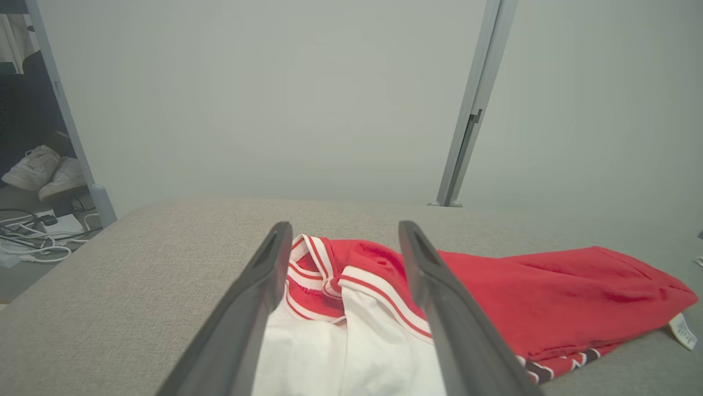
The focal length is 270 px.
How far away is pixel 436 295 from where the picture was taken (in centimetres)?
7.5

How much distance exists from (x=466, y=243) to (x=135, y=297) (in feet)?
1.28

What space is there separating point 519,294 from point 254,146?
2.167 feet

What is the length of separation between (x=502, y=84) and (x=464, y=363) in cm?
78.4

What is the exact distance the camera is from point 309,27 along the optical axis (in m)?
0.58

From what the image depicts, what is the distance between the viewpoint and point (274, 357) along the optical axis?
0.562 feet

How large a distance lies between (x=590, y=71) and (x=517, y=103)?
0.636ft

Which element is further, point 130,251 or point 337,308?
point 130,251

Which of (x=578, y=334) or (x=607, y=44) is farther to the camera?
(x=607, y=44)

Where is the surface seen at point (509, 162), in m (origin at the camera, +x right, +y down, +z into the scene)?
(0.452, -0.136, 0.765)

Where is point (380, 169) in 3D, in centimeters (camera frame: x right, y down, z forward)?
(7.6, -11.1, 74.7)

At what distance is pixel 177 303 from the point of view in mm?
252

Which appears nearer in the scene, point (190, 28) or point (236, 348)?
point (236, 348)

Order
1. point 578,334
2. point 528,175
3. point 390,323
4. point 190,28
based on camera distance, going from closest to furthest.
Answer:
point 390,323
point 578,334
point 190,28
point 528,175

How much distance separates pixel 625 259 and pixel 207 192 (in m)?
0.86

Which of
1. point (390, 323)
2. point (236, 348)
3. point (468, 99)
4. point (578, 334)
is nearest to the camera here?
point (236, 348)

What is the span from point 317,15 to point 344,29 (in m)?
0.06

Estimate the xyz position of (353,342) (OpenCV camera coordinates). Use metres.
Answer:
(0.001, 0.092, 0.184)

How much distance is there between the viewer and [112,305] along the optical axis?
9.71 inches

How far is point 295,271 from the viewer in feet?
0.89

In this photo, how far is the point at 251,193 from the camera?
2.491ft

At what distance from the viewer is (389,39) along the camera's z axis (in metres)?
0.60

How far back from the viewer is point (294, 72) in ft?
2.04
